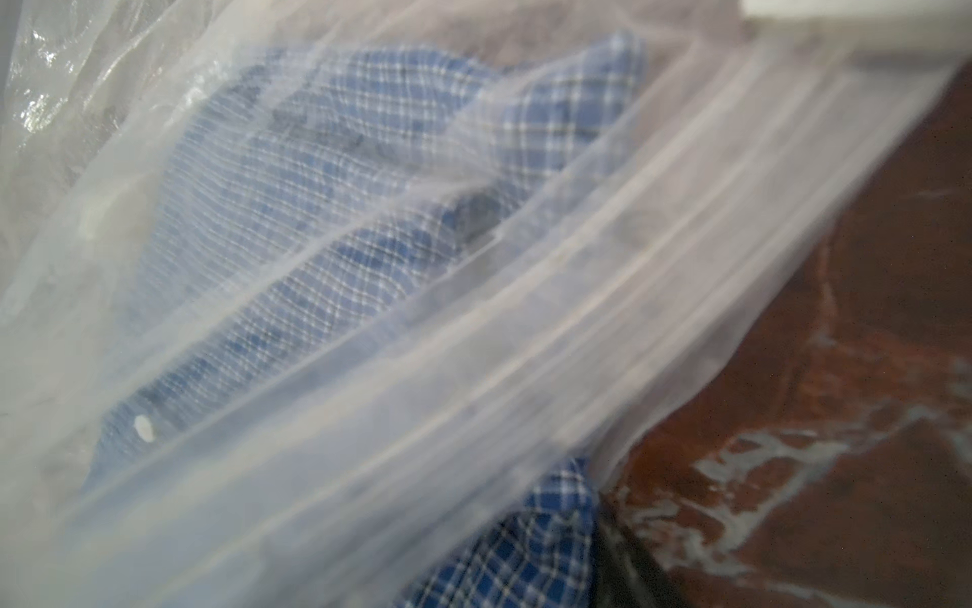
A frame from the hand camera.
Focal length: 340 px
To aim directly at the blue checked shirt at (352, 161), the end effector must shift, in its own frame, up.
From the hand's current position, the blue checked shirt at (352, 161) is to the left.
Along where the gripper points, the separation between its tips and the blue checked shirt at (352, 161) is 4.5 centimeters.
